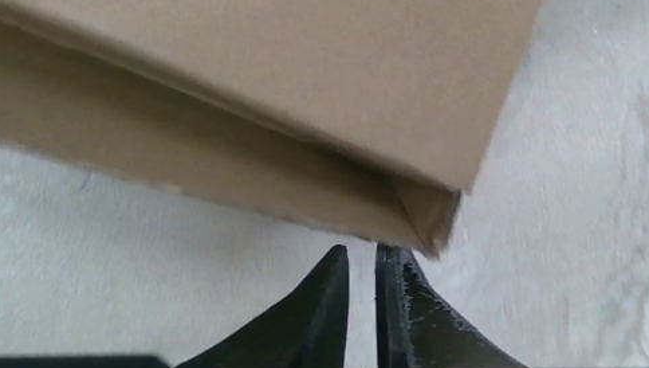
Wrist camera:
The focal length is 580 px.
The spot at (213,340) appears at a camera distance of 18.8cm.
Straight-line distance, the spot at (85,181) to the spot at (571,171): 16.8cm.
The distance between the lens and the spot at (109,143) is 12.1cm.
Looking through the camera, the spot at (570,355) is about 22.0cm away.
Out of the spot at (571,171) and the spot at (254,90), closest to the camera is the spot at (254,90).
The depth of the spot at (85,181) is 17.5cm.
